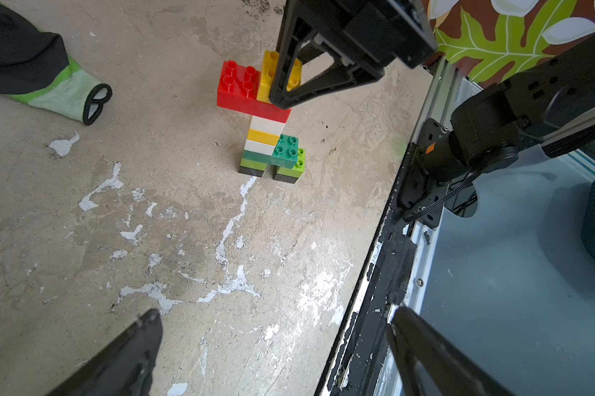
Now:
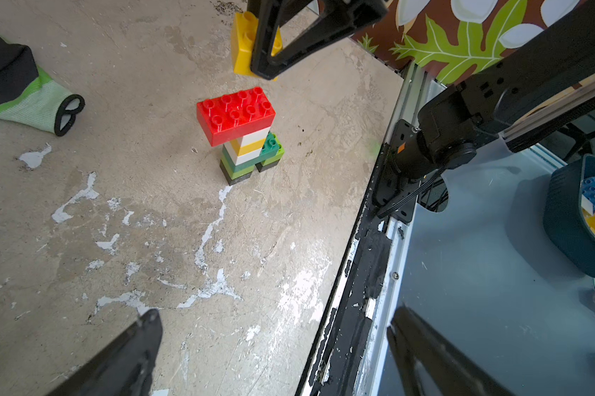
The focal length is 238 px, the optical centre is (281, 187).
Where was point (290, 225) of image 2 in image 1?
[311, 224]
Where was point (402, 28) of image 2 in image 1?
[434, 21]
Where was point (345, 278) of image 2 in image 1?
[367, 282]
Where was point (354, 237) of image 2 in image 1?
[377, 240]
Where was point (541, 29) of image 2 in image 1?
[594, 24]
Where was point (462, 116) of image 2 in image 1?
[505, 118]
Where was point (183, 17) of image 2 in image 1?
[208, 7]
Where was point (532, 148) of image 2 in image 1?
[571, 154]
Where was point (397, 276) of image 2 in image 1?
[421, 283]
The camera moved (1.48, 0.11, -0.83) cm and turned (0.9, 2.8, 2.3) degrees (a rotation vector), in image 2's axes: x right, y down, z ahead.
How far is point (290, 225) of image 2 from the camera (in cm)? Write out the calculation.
In image 1: (311, 224)
Lens distortion: small
With the camera's turn undone = (311, 224) rotated by (-0.9, -2.8, -2.3) degrees = (301, 227)
Shift in x = 301 − 290 = 11 px
Pixels from centre = 301 − 281 = 20 px
Depth = (focal length × move right − pixels from centre × move ahead) ÷ shift = (238 × 1.48 − 20 × (-0.83)) ÷ 11 = (352.24 − (-16.6)) ÷ 11 = 368.84 ÷ 11 = 33.5 cm
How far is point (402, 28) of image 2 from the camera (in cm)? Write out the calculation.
In image 1: (434, 21)
Lens distortion: small, but non-square pixels can throw off triangulation
Depth ≈ 54.3 cm
